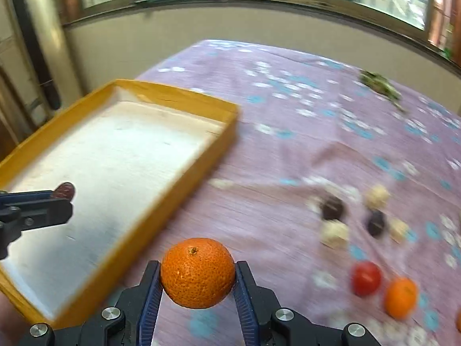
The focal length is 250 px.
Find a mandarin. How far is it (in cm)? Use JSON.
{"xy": [197, 268], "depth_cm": 10.3}
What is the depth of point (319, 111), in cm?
34.0
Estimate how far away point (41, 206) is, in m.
0.140
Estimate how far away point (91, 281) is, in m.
0.160
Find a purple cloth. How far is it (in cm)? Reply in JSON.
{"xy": [315, 132], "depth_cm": 30.1}
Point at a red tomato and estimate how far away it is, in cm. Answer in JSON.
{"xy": [366, 273], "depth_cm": 15.6}
